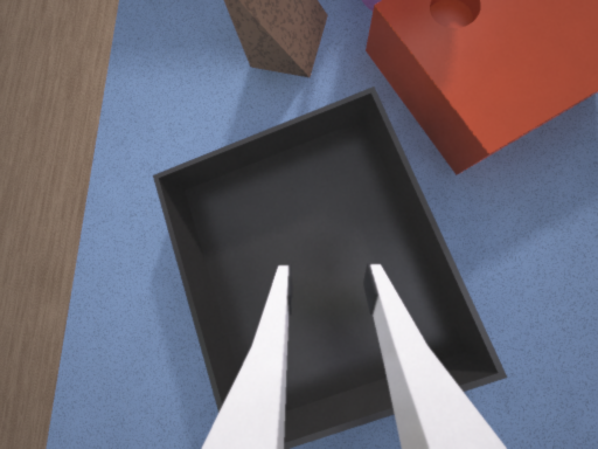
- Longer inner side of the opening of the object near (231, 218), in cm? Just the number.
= 24.1
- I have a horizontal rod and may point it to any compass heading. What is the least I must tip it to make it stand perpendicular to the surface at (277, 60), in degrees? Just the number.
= 0
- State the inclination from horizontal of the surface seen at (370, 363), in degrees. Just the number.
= 0
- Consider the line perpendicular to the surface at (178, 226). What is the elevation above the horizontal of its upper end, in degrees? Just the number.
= 1
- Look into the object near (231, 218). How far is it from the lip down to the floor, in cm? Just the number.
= 4.4
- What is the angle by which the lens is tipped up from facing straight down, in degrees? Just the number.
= 10
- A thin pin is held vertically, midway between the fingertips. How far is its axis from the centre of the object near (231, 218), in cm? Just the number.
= 1.6
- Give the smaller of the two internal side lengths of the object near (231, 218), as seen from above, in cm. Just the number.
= 20.6
